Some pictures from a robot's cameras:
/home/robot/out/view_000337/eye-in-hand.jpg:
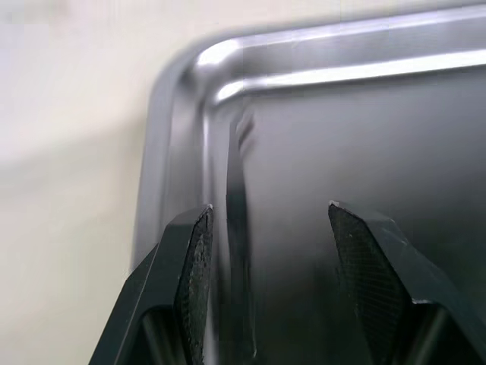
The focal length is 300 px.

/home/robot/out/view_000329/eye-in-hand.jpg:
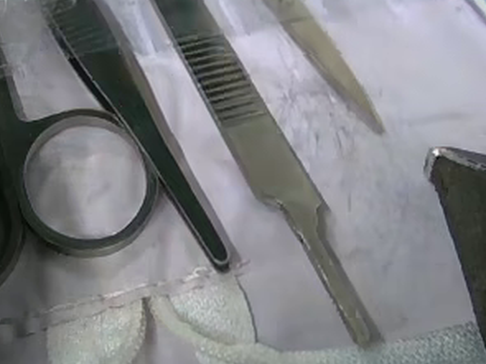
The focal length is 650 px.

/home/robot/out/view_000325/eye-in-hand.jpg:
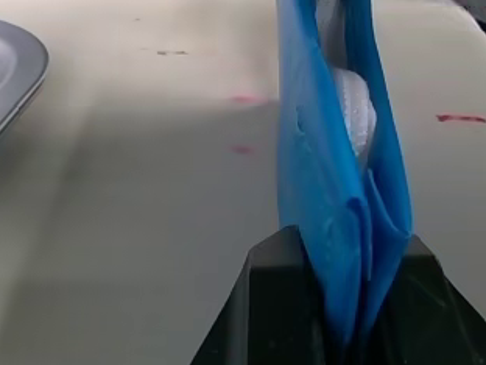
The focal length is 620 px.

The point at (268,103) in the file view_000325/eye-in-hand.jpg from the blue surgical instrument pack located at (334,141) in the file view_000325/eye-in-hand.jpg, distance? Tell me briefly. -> Roughly 17.2 centimetres in a straight line.
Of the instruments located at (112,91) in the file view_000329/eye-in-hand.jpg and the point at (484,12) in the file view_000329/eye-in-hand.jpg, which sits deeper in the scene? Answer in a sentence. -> The point at (484,12) in the file view_000329/eye-in-hand.jpg is further.
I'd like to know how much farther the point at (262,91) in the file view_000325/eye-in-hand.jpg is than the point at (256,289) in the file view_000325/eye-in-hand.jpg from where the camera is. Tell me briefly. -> 17.9 centimetres, approximately.
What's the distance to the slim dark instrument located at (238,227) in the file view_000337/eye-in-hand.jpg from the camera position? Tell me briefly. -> About 11.2 centimetres.
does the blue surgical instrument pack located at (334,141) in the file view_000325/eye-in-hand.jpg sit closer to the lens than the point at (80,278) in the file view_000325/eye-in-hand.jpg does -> Yes.
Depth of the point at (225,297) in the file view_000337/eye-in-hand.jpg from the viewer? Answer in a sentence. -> I'd estimate 10.0 centimetres.
